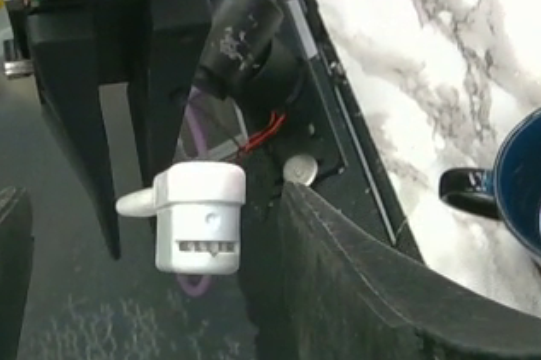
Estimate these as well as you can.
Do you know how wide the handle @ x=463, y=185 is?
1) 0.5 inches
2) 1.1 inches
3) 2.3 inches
2)
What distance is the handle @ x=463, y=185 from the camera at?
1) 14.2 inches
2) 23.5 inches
1)
